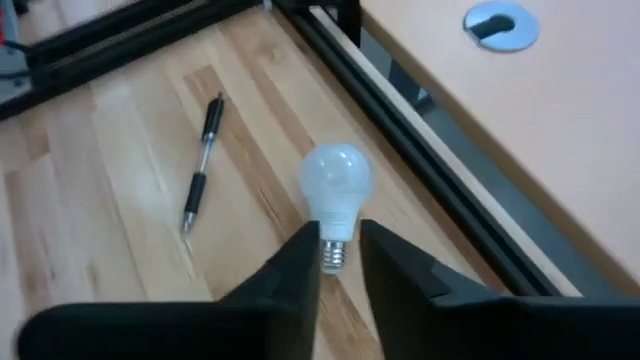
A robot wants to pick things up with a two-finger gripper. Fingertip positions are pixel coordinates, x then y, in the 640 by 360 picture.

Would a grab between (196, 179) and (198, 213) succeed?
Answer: No

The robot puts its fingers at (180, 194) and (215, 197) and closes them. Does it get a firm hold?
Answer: Yes

